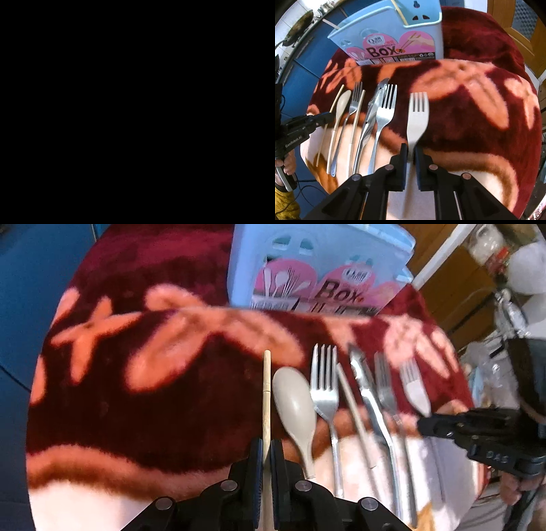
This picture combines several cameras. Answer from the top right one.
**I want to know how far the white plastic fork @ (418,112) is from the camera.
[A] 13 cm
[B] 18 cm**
A

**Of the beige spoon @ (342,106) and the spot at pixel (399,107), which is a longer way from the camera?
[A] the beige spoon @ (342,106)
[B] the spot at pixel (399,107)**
A

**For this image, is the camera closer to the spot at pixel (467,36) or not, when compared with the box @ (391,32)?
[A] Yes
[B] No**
B

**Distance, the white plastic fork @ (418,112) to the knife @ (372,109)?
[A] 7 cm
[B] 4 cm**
A

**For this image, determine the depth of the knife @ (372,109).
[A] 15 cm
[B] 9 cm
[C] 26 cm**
A

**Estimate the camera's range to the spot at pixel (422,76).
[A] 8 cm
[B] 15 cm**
B

